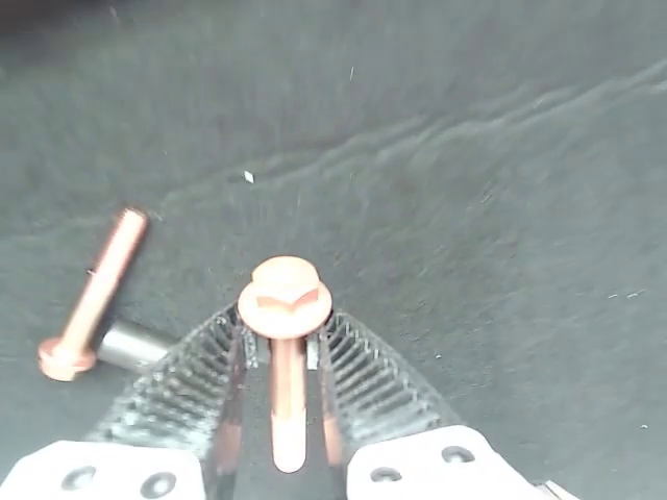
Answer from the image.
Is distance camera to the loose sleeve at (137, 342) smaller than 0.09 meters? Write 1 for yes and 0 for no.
0
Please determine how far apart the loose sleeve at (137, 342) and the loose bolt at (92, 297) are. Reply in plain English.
Close to 0.027 meters.
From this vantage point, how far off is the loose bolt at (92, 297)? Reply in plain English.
I'd say 0.185 meters.
